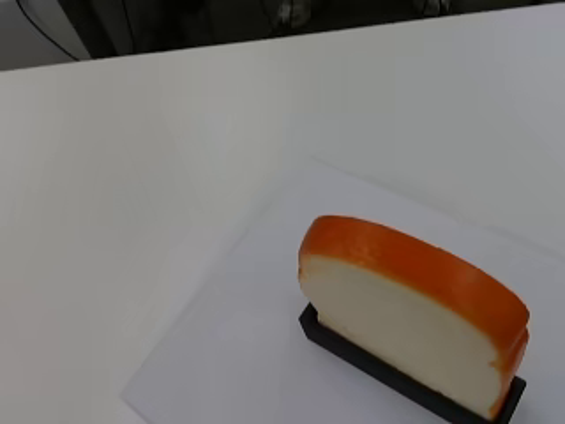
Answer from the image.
What's the camera's distance to pixel (249, 94) in centimeters? Say it as you would aloud. Thirty-nine centimetres
How far is pixel (514, 182) from me, looking through this camera in centimeters? Say it as you would aloud. Thirty-one centimetres
If I'm looking through this camera, how far away is pixel (364, 143) in centimeters? Say it as you would aloud. Thirty-five centimetres
